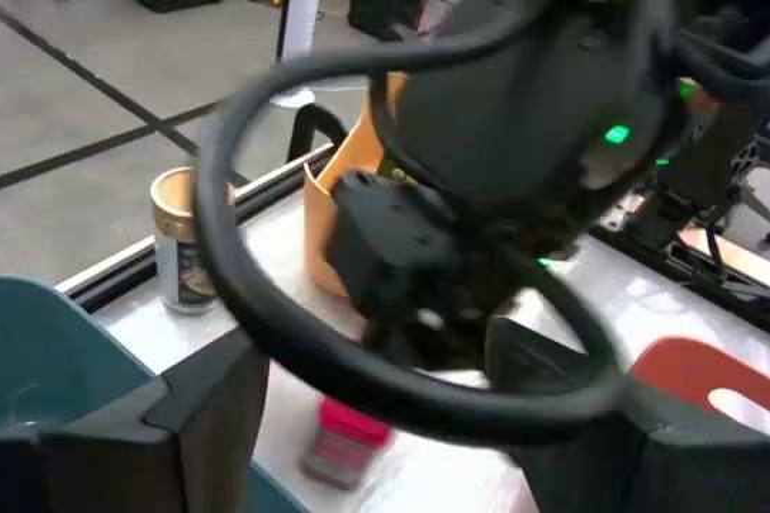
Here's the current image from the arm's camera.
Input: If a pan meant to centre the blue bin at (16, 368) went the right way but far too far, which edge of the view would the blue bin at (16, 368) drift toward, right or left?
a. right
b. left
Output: a
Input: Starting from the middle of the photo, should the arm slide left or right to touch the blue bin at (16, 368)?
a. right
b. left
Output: b
